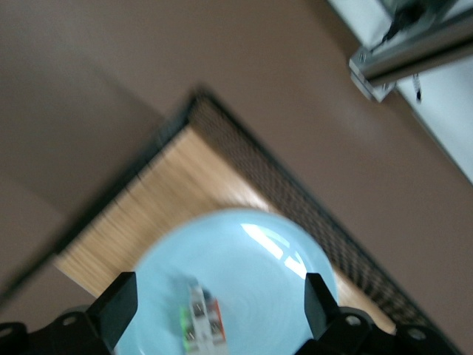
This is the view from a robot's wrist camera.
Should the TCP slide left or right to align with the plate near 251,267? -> Right
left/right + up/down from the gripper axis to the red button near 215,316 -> Left by 0.009 m, down by 0.058 m
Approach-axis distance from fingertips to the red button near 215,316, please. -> ~0.070 m
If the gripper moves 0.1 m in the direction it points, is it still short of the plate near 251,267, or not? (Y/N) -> N
